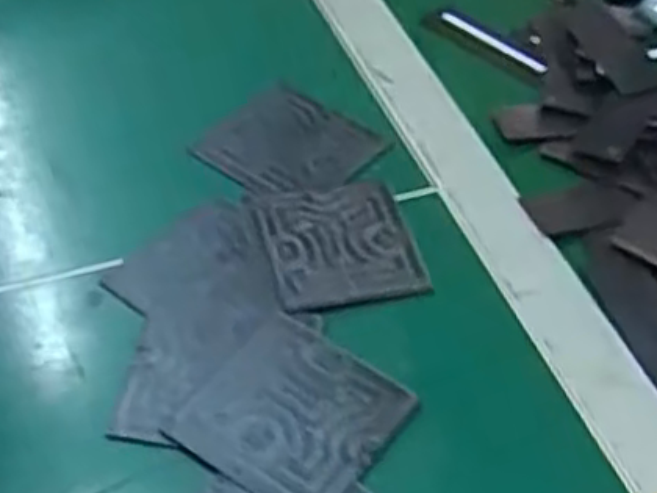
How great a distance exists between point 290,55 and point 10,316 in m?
0.409

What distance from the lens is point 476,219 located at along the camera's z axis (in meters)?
0.501

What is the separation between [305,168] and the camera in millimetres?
517

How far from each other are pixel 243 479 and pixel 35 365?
0.108 m

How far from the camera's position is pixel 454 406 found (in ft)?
1.360

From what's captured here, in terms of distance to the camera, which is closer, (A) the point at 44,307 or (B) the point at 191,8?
(A) the point at 44,307

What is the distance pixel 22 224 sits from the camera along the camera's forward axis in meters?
0.477

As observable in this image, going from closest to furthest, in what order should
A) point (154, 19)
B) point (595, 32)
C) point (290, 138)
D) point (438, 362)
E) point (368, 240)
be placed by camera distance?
point (438, 362) → point (368, 240) → point (290, 138) → point (595, 32) → point (154, 19)

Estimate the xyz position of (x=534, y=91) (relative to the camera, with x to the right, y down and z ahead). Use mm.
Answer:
(124, -93, 586)

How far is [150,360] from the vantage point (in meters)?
0.421

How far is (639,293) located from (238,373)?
0.671ft

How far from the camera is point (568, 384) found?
1.430 ft

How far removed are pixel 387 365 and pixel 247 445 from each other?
74mm

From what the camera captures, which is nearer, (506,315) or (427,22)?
(506,315)

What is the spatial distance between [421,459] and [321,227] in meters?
0.139

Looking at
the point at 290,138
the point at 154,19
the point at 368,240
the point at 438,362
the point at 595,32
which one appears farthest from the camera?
the point at 154,19

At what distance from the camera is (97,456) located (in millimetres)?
389

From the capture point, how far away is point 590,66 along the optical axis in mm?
587

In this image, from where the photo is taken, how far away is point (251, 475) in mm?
385

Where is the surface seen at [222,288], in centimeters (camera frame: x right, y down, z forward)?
(-5.0, 2.0, 45.3)

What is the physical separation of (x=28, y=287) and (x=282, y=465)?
15.3cm

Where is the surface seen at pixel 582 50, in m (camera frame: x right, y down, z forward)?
(0.155, -0.119, 0.595)

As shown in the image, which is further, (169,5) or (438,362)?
(169,5)
